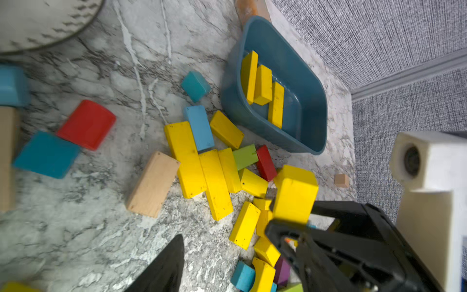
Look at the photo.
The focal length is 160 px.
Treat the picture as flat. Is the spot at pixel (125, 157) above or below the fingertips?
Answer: Above.
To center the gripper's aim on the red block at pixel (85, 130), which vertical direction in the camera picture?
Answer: Up.
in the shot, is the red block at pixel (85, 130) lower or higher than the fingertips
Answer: Higher.
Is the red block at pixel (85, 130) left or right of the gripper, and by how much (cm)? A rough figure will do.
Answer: 13 cm left.
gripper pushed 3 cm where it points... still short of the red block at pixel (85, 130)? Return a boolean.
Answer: True
